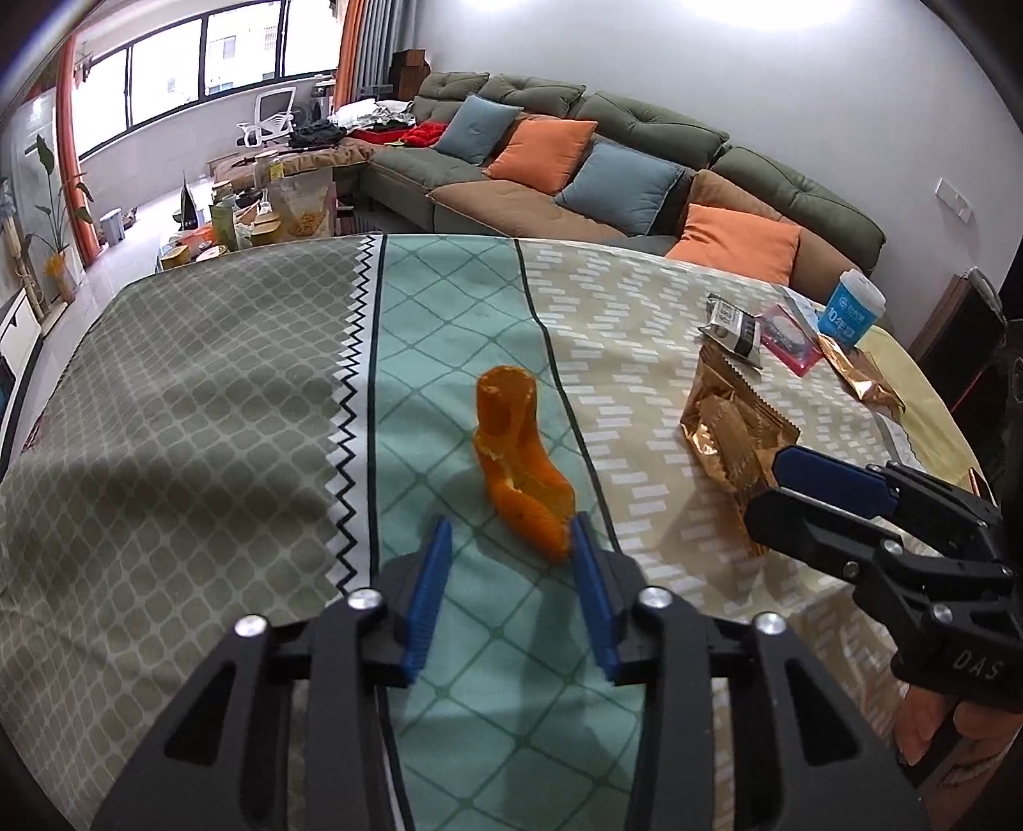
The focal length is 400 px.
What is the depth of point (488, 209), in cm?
120.8
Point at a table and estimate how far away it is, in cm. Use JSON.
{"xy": [192, 396], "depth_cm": 12.1}
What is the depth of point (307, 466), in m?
0.119
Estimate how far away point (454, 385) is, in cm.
16.1
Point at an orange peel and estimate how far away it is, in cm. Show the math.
Position in the image: (522, 463)
Opposite edges: (488, 370), (555, 562)
Apparent size = √((555 − 488)² + (562 − 370)²) = 203 px
True size ≈ 6.7 cm
Distance from the camera = focal length × true size ÷ apparent size = 400 × 6.7 ÷ 203 = 13.2 cm
